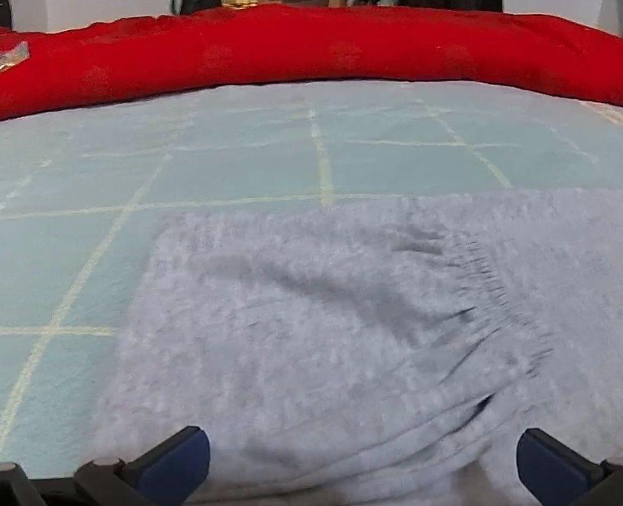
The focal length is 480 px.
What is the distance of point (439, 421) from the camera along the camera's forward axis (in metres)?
0.161

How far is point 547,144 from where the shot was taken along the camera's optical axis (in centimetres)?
51.8

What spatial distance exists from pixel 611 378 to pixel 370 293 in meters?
0.130

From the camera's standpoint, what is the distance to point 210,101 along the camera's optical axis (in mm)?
654

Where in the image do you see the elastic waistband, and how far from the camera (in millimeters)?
[490,283], 217 millimeters

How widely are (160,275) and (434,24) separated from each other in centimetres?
70.6

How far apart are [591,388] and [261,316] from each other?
0.166 metres

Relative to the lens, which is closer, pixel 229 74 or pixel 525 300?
pixel 525 300

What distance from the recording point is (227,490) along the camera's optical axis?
0.145m

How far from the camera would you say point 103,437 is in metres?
0.169

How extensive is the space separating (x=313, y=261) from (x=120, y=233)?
0.541 ft

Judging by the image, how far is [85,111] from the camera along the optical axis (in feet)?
2.225

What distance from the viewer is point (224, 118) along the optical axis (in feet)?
1.866

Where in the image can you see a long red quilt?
(273,59)

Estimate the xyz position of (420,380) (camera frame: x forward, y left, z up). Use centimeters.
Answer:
(18.3, -4.4, -5.1)

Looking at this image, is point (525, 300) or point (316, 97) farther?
point (316, 97)

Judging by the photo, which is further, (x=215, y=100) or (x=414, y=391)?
(x=215, y=100)

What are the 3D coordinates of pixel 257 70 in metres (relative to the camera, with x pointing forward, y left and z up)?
(0.719, 0.089, 0.291)

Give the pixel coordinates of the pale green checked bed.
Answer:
[49,221]

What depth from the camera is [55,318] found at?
0.822 feet
